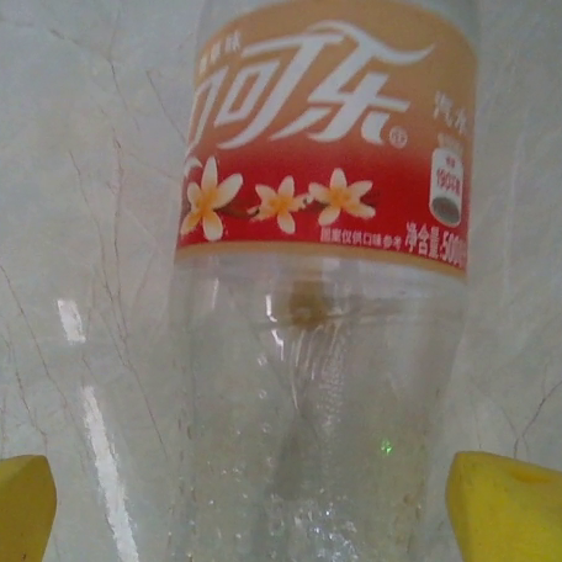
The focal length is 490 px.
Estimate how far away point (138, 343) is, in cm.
14.2
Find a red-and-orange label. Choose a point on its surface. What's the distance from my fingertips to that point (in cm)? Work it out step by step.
Where the fingertips would meet: at (249, 480), depth ~ 9.3 cm
Red-and-orange label: at (330, 147), depth ~ 7.9 cm
Forward = object depth - fingertip depth = 7.9 - 9.3 = -1.4 cm
Right of the fingertips ~ 1.3 cm
Down from the fingertips ~ -5.9 cm
Distance = sqrt(forward**2 + right**2 + down**2) = sqrt((-1.4)**2 + 1.3**2 + (-5.9)**2) = 6.2 cm
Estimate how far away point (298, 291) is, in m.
0.08
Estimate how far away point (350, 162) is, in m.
0.08
